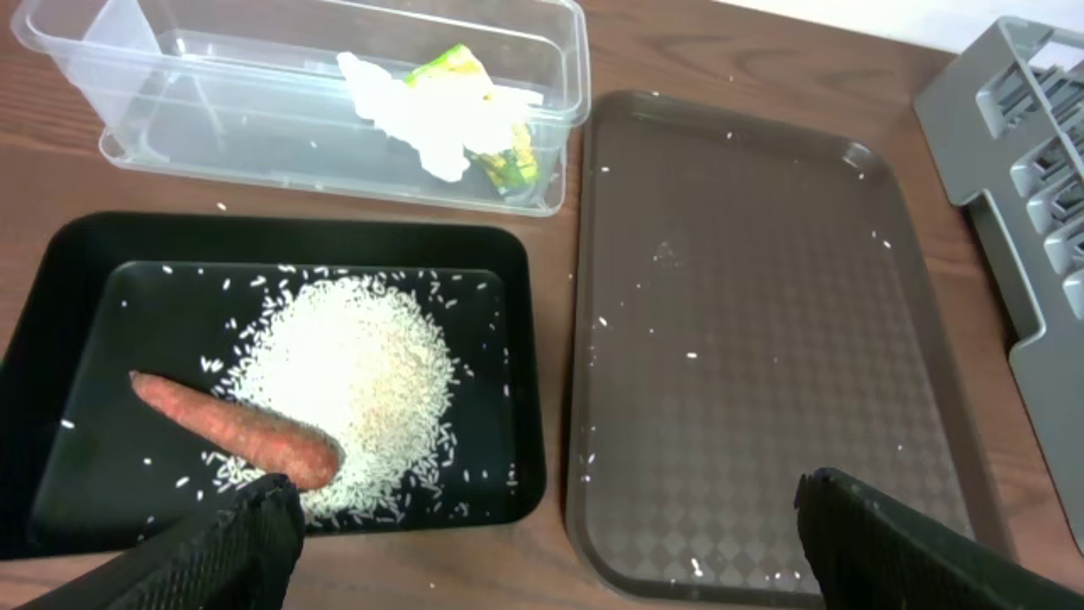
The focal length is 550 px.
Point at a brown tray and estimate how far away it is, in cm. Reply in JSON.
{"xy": [766, 370], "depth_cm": 40.1}
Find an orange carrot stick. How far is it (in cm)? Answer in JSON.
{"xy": [283, 448], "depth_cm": 28.9}
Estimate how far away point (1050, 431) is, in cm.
41.0
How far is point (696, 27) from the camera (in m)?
0.580
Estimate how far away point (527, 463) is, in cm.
33.0
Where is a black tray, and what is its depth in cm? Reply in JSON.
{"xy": [122, 316], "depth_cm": 33.2}
